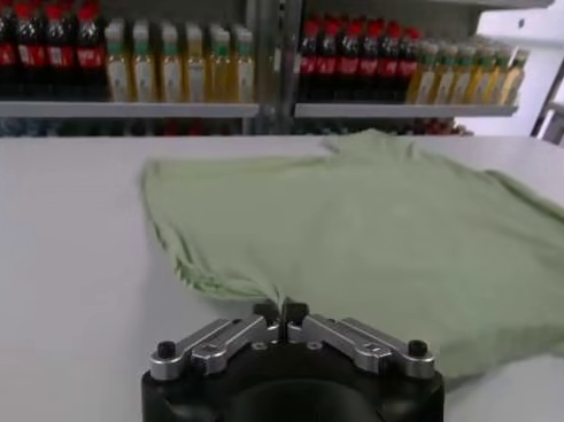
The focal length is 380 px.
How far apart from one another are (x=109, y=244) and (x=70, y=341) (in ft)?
0.417

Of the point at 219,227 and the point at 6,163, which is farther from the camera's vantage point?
the point at 6,163

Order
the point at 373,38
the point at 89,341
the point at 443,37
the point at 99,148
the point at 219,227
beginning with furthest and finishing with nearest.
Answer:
the point at 443,37
the point at 373,38
the point at 99,148
the point at 219,227
the point at 89,341

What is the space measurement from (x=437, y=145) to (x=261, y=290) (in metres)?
0.592

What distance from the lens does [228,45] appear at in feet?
3.542

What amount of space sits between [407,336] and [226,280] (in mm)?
165

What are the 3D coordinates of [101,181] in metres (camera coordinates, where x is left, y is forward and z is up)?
(0.248, 0.504, 0.040)

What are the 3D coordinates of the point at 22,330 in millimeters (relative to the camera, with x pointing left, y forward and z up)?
(209, 288, -97)

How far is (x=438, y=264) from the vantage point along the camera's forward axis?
428mm

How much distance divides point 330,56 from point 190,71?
42.9 centimetres

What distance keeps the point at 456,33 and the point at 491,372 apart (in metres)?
1.609

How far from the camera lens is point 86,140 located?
24.22 inches

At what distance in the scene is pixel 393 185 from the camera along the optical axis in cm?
59.2

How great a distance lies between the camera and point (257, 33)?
3.598 feet

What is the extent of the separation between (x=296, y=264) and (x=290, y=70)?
2.544 ft

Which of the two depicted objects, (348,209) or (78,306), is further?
(348,209)

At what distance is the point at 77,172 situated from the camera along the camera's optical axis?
1.699 feet

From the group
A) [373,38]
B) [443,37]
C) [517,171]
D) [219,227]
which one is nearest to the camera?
[219,227]

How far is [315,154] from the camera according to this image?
0.673 meters

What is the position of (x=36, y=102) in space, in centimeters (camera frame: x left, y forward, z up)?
(65.9, 97.1, 29.1)

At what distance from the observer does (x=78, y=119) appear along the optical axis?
3.980 feet

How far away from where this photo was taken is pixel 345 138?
29.40 inches

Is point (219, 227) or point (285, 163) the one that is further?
point (285, 163)
